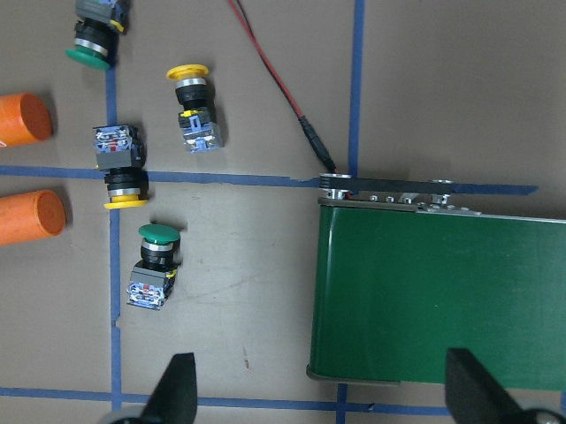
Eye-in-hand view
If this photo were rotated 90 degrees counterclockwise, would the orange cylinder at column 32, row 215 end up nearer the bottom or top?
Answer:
Bottom
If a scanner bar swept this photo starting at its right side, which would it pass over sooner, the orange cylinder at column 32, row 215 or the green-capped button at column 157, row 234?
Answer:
The green-capped button
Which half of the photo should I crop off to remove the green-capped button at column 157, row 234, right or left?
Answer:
Left
